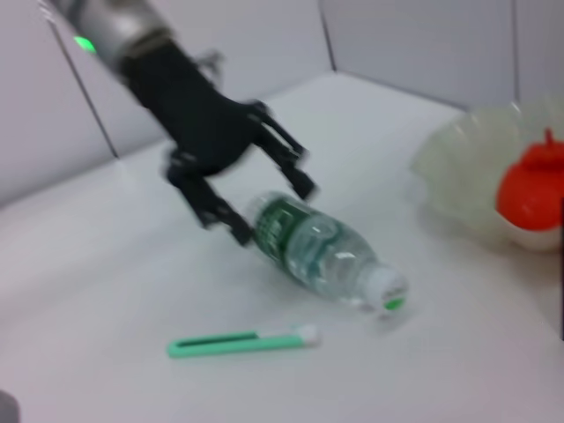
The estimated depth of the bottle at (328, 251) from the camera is 42.3 cm.
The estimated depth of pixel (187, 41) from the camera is 84.2 cm.
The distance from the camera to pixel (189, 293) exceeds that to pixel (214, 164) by 12.0 cm.
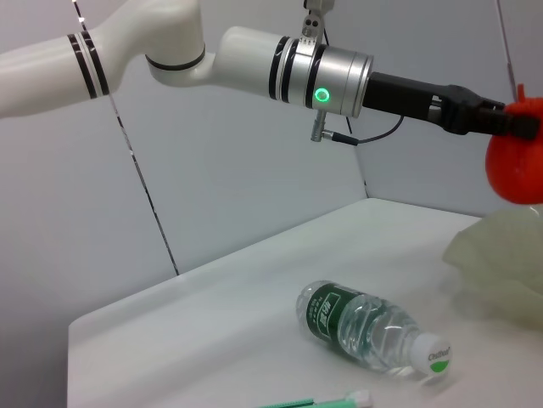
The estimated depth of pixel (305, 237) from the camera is 92.3 cm.
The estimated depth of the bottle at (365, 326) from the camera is 46.4 cm.
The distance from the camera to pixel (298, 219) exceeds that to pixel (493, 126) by 58.2 cm.
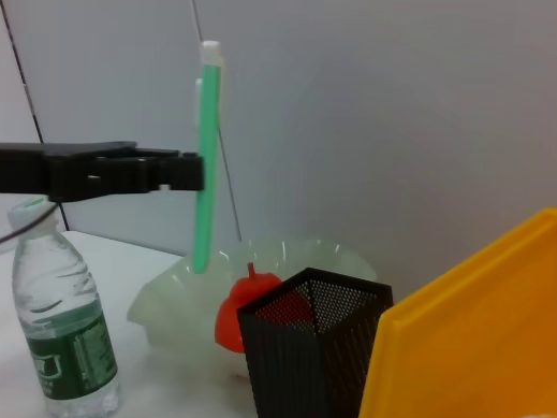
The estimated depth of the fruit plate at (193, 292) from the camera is 63.7 cm.
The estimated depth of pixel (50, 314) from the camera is 47.7 cm.
